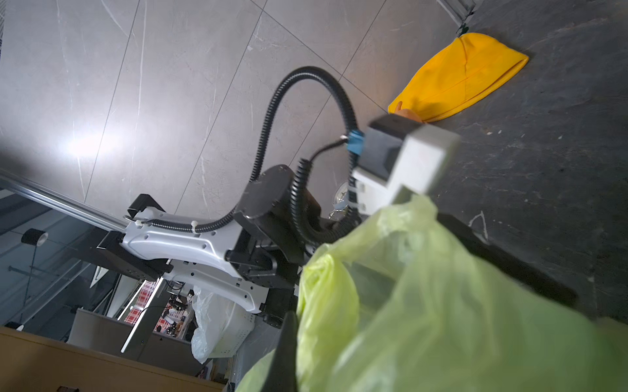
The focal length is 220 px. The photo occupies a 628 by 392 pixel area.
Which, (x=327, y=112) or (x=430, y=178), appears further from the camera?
(x=327, y=112)

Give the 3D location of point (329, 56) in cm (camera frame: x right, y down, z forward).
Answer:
(7.1, -35.1, 58.8)

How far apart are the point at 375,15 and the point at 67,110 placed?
0.838 m

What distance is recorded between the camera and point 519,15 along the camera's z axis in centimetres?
39.0

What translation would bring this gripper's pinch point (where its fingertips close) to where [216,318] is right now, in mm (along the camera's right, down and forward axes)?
(-285, 323, 626)

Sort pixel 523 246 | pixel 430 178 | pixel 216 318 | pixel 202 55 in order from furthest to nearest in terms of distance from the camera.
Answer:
pixel 216 318, pixel 202 55, pixel 523 246, pixel 430 178

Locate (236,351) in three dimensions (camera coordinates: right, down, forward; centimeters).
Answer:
(-25.3, 54.8, 83.0)

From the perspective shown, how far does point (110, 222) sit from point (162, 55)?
0.501m

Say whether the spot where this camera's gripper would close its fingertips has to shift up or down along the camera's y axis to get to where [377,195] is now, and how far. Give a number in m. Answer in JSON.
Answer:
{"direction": "up", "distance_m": 0.051}

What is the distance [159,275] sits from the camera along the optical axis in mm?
386

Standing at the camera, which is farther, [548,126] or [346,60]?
[346,60]

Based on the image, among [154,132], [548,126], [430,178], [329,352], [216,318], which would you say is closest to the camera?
[329,352]

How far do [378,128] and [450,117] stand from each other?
1.315ft

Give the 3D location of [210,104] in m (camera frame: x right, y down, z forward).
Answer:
(-0.256, -0.236, 0.604)

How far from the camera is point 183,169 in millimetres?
666

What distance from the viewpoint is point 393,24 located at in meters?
0.575

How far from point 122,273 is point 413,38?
2.734 feet

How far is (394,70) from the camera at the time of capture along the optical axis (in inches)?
24.24

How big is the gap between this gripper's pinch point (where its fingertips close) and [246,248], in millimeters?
191

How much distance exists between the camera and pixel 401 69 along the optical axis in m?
0.616

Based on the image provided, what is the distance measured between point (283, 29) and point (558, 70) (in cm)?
52.7

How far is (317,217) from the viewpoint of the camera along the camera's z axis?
202 mm

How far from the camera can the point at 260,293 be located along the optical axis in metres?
0.450

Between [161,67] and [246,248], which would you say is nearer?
[246,248]

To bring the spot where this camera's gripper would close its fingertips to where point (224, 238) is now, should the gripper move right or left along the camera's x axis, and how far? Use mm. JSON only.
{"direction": "left", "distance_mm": 105}

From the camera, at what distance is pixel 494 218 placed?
28.3cm

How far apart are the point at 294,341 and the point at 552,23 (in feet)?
1.761
